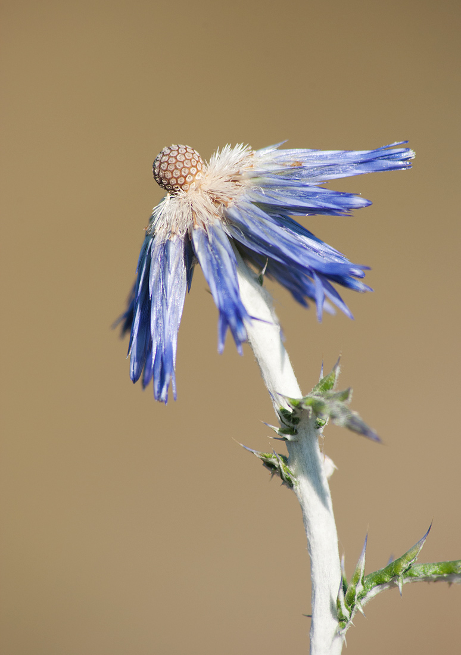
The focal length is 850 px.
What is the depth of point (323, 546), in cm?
7.9
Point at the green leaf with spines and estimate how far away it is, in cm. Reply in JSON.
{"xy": [330, 406], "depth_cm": 7.2}
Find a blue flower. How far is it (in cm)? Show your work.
Pixel: (246, 228)
Edges: (122, 328), (405, 142)
Apparent size = √((405 − 122)² + (328 − 142)²) = 339 px
True size ≈ 3.3 cm
Depth = focal length × true size / apparent size = 850 × 3.3 / 339 = 8.3 cm
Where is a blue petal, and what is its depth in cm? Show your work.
Pixel: (159, 310)
Edges: (155, 398), (167, 240)
Apparent size = √((167 − 155)² + (398 − 240)²) = 158 px
True size ≈ 1.5 cm
Depth = focal length × true size / apparent size = 850 × 1.5 / 158 = 8.1 cm
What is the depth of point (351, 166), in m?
0.084
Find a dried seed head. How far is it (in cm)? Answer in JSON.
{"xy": [178, 168], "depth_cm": 8.6}
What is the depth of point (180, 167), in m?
0.086
